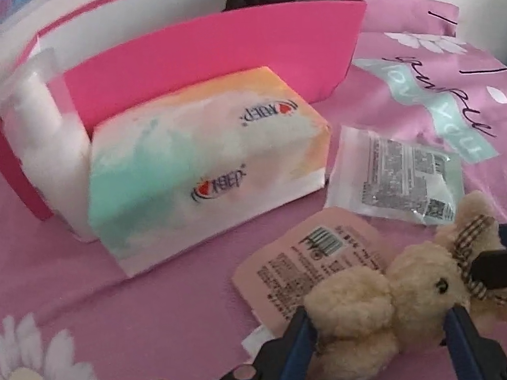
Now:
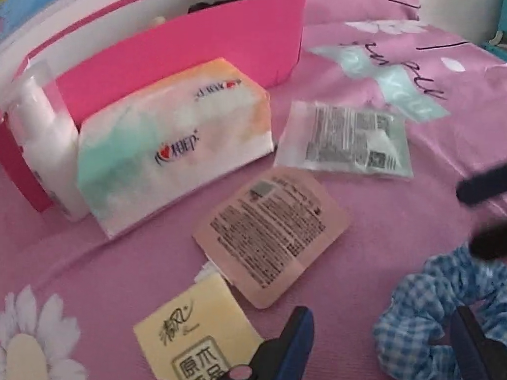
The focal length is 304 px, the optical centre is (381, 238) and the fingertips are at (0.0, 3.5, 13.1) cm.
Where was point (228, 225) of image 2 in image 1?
[280, 280]
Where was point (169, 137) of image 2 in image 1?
[210, 171]
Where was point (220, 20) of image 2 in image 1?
[266, 22]
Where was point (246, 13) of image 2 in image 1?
[297, 18]
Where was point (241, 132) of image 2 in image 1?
[294, 167]
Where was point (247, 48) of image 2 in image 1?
[294, 58]
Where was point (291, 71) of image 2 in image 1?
[336, 86]
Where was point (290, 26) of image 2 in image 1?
[345, 39]
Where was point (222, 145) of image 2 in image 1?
[271, 181]
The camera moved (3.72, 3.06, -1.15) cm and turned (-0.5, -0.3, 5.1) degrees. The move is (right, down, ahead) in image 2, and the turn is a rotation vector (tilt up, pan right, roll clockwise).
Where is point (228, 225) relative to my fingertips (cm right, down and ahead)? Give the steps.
Same point in image 1: (280, 280)
Lens distortion: significant, but it mostly cancels in the depth
Without the rotation = (280, 280) rotated by (0.5, 0.3, -5.1) degrees = (286, 286)
Parallax in y = 286 − 225 = 61 px
Pixels from centre = 286 − 238 = 48 px
Depth = (focal length × move down − pixels from centre × move ahead) / parallax = (304 × 3.06 − 48 × (-1.15)) / 61 = (930.24 − (-55.2)) / 61 = 985.44 / 61 = 16.2 cm
Right of the camera ≈ -9.0 cm
Down from the camera ≈ -0.8 cm
From the fingertips = (right, down, depth) − fingertips = (-9.0, -0.8, 16.2) − (0.0, 3.5, 13.1) = (-9.0, -4.3, 3.1) cm
Is that point where the fingertips would close? no
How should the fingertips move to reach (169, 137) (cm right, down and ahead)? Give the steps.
Same point in image 1: (210, 171)
Lens distortion: too large to triangulate
Depth ≈ 12.7 cm
Right of the camera ≈ -11.3 cm
Down from the camera ≈ -5.4 cm
From the fingertips = (right, down, depth) − fingertips = (-11.3, -5.4, 12.7) − (0.0, 3.5, 13.1) = (-11.3, -8.9, -0.4) cm
Is that point where the fingertips would close? no
